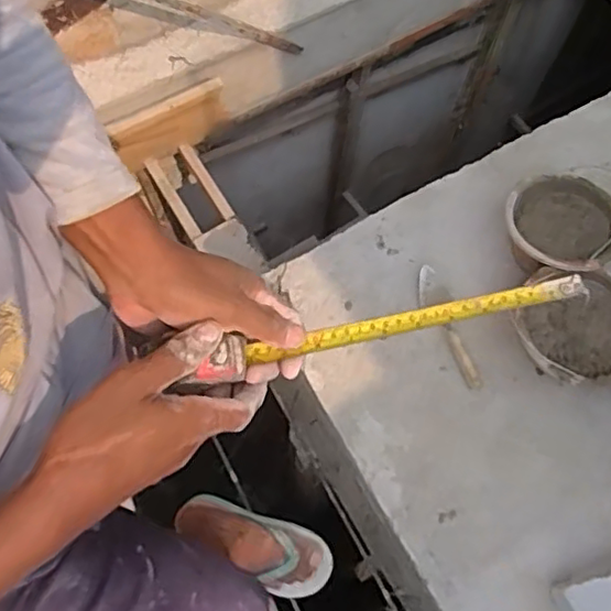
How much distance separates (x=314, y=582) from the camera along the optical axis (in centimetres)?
119.1

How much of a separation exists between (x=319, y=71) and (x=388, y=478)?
1.367 m

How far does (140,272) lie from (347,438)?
100.7 centimetres

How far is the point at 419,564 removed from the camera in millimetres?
1312

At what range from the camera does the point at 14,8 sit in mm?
386

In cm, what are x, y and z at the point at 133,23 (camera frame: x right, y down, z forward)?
(-49.5, -82.1, 174.8)

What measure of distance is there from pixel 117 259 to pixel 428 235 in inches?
47.05

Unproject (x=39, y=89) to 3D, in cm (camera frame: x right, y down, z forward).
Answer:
(-17.0, -14.1, 40.0)

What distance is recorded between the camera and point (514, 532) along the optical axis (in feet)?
4.307

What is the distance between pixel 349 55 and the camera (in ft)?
7.037

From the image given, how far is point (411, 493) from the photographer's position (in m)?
1.350

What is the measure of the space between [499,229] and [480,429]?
0.465 m

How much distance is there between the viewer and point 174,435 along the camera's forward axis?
1.371ft

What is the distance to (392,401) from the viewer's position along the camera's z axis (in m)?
1.410

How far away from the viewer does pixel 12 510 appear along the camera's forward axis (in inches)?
14.77

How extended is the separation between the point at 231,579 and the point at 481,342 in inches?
34.02

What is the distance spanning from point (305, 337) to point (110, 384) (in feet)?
0.496

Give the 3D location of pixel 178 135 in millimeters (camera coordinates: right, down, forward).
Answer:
(-412, -571, 2057)
